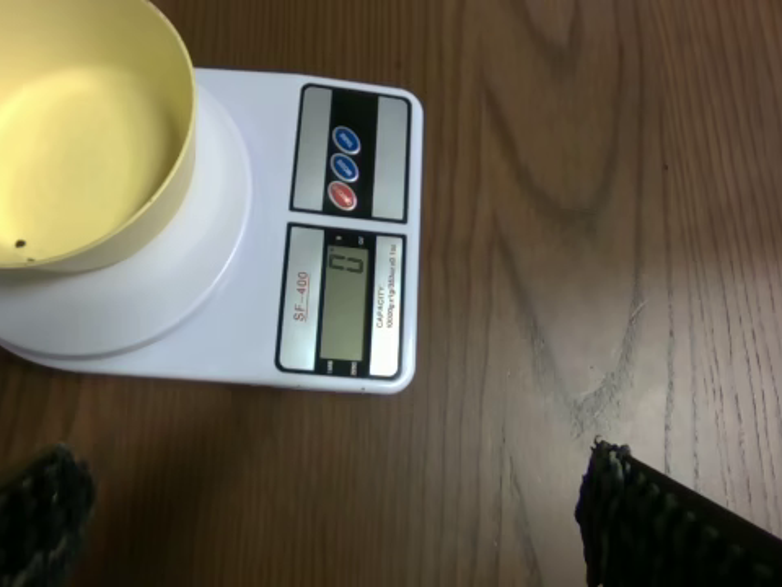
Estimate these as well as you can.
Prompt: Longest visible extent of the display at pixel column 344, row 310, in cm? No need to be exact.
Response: About 5cm, I think.

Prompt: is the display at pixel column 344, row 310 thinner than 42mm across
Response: Yes

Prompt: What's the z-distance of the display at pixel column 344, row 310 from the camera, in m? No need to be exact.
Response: 0.24m, roughly.

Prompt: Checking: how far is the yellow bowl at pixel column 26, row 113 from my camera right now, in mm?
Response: I'd estimate 229mm.

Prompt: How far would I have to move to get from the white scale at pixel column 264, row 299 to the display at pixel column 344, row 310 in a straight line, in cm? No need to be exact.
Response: They're about 4cm apart.

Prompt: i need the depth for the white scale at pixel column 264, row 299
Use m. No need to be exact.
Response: Approximately 0.24m.

